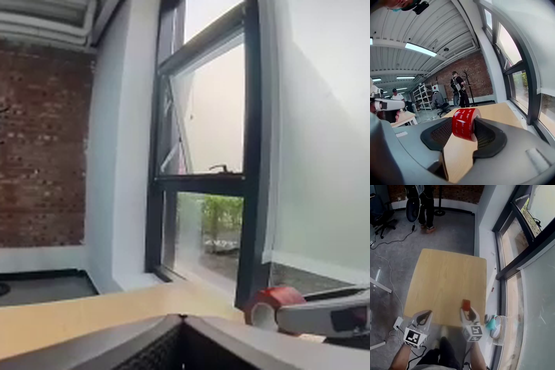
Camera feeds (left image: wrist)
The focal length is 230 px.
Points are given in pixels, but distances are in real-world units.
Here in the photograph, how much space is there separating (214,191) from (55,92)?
216.1 centimetres

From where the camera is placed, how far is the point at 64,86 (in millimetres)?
2334

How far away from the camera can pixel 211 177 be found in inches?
46.93

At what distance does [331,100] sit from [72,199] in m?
2.47

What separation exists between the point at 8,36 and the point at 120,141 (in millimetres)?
1927

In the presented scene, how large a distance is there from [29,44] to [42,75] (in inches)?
15.91

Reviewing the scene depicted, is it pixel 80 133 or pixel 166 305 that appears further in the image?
pixel 80 133

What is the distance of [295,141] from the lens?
2.881ft

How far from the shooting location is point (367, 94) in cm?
64.4

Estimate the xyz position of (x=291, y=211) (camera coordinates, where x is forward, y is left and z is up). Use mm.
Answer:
(884, -420, -102)

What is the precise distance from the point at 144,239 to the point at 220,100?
1081 millimetres

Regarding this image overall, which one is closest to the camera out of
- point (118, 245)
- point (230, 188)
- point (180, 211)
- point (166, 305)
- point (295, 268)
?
point (166, 305)

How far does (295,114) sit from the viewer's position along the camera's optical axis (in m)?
0.88

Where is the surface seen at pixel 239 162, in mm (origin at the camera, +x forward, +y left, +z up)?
(1233, -289, 117)

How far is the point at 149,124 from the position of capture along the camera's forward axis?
5.494ft

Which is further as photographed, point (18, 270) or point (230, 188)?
point (18, 270)

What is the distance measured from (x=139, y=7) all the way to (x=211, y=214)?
1659 millimetres

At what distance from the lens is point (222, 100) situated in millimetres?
1329

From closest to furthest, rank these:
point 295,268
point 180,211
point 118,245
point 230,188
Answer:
point 295,268 < point 230,188 < point 118,245 < point 180,211

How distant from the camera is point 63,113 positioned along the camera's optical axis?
7.691 feet

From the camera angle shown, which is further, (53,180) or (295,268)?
(53,180)

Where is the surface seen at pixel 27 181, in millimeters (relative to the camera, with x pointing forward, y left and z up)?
(2157, 1620, 48)

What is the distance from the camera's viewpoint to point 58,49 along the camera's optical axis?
226.6 cm
